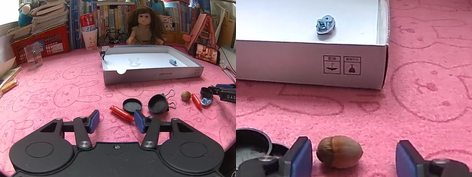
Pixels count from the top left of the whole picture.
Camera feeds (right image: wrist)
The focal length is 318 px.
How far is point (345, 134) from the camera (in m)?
0.192
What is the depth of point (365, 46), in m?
0.213
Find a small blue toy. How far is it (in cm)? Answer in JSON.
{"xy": [325, 26], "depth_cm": 30.1}
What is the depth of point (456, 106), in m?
0.218
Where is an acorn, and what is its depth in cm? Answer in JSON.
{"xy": [339, 151], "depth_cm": 16.2}
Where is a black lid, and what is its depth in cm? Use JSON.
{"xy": [241, 149], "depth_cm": 14.7}
